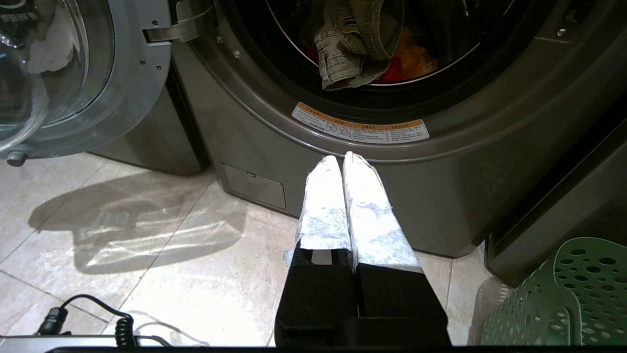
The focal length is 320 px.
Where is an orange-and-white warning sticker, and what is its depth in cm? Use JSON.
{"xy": [360, 128], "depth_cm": 55.5}
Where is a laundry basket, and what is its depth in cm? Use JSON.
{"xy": [563, 304], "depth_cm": 37.2}
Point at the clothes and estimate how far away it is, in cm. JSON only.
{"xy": [362, 54], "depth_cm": 56.7}
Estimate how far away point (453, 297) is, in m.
0.704
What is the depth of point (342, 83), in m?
0.554
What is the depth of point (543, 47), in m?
0.379
